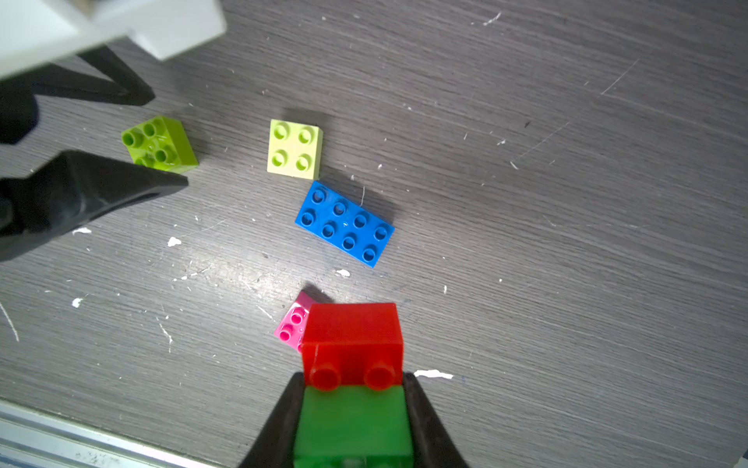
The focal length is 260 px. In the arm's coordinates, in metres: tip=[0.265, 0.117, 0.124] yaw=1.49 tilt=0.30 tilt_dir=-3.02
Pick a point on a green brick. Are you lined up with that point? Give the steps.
Green brick: at (351, 421)
Going straight down, the gripper lands at: (372, 278)
Error right in the image ≈ -0.003 m
Error up in the image ≈ 0.008 m (measured in the arm's xy plane; from this camera angle, the point appears below the landing spot)
Image right, in the arm's axes = (cos(yaw), sin(yaw)) = (cos(1.49), sin(1.49)) = (0.081, 0.997)
Image up, in the arm's axes = (-sin(yaw), cos(yaw)) = (-0.997, 0.081)
Move = error right × image right + error up × image up = -0.003 × (0.081, 0.997) + 0.008 × (-0.997, 0.081) = (-0.008, -0.002) m
New position = tip + move = (0.265, 0.117) + (-0.008, -0.002) = (0.257, 0.115) m
Distance to move = √((-0.008)² + (-0.002)²) = 0.008 m
Lined up (within 0.02 m)? 0.008 < 0.02, so yes
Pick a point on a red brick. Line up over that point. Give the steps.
Red brick: at (351, 337)
Going straight down, the gripper lands at: (372, 278)
Error right in the image ≈ -0.003 m
Error up in the image ≈ 0.026 m (measured in the arm's xy plane; from this camera angle, the point appears below the landing spot)
Image right, in the arm's axes = (cos(yaw), sin(yaw)) = (cos(1.49), sin(1.49)) = (0.081, 0.997)
Image up, in the arm's axes = (-sin(yaw), cos(yaw)) = (-0.997, 0.081)
Move = error right × image right + error up × image up = -0.003 × (0.081, 0.997) + 0.026 × (-0.997, 0.081) = (-0.026, -0.001) m
New position = tip + move = (0.265, 0.117) + (-0.026, -0.001) = (0.239, 0.116) m
Distance to move = √((-0.026)² + (-0.001)²) = 0.026 m
Lined up before the move (within 0.02 m)? 0.026 ≥ 0.02, so no
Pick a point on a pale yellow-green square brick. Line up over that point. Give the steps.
Pale yellow-green square brick: at (295, 149)
Going straight down, the gripper lands at: (372, 278)
Error right in the image ≈ -0.051 m
Error up in the image ≈ 0.089 m
Image right, in the arm's axes = (cos(yaw), sin(yaw)) = (cos(1.49), sin(1.49)) = (0.081, 0.997)
Image up, in the arm's axes = (-sin(yaw), cos(yaw)) = (-0.997, 0.081)
Move = error right × image right + error up × image up = -0.051 × (0.081, 0.997) + 0.089 × (-0.997, 0.081) = (-0.093, -0.044) m
New position = tip + move = (0.265, 0.117) + (-0.093, -0.044) = (0.172, 0.073) m
Distance to move = √((-0.093)² + (-0.044)²) = 0.103 m
Lined up before the move (within 0.02 m)? 0.103 ≥ 0.02, so no
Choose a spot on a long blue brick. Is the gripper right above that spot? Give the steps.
Long blue brick: at (344, 225)
Going straight down, the gripper lands at: (372, 278)
Error right in the image ≈ -0.019 m
Error up in the image ≈ 0.043 m
Image right, in the arm's axes = (cos(yaw), sin(yaw)) = (cos(1.49), sin(1.49)) = (0.081, 0.997)
Image up, in the arm's axes = (-sin(yaw), cos(yaw)) = (-0.997, 0.081)
Move = error right × image right + error up × image up = -0.019 × (0.081, 0.997) + 0.043 × (-0.997, 0.081) = (-0.044, -0.015) m
New position = tip + move = (0.265, 0.117) + (-0.044, -0.015) = (0.221, 0.102) m
Distance to move = √((-0.044)² + (-0.015)²) = 0.046 m
Lined up (within 0.02 m)? 0.046 ≥ 0.02, so no
